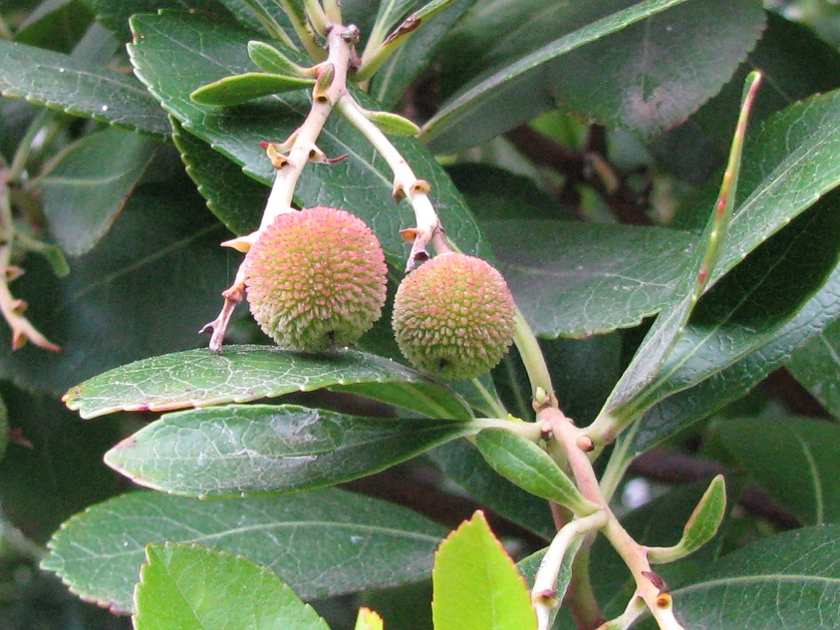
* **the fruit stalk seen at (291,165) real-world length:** 4.4 centimeters
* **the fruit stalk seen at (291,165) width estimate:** 0.3 centimeters
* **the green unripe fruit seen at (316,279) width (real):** 1.7 centimeters
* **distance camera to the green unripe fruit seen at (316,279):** 17.4 centimeters
